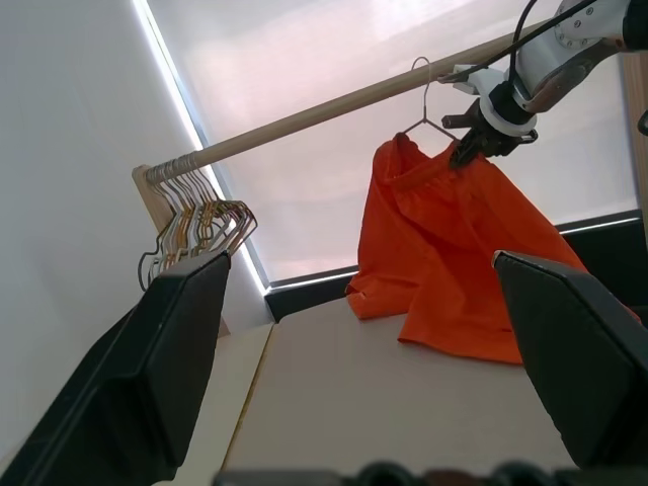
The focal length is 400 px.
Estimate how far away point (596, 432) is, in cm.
6.8
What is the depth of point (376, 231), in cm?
67.6
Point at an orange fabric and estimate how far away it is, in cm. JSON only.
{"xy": [437, 222], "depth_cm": 59.7}
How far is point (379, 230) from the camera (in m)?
0.67
